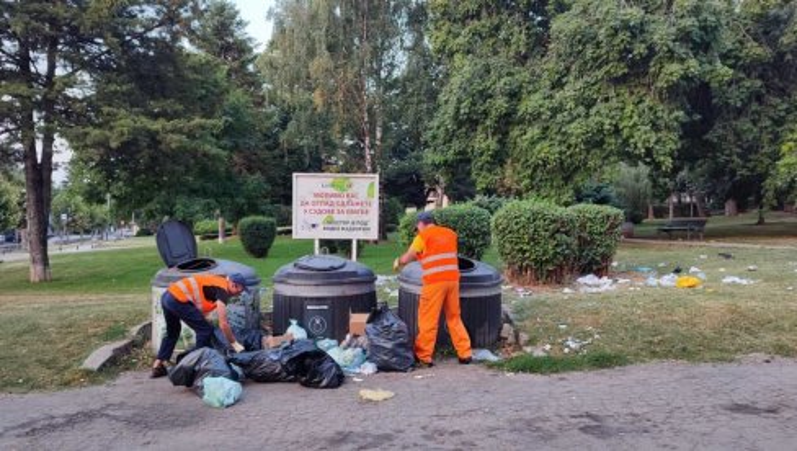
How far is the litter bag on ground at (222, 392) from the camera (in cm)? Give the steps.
Edges: (201, 390), (242, 390)
Physical size ~ 34.2 cm
Apparent size = 242 - 201 = 41 px
Focal length ~ 710 px
Depth = focal length * physical size / apparent size = 710 * 34.2 / 41 = 592.2 cm
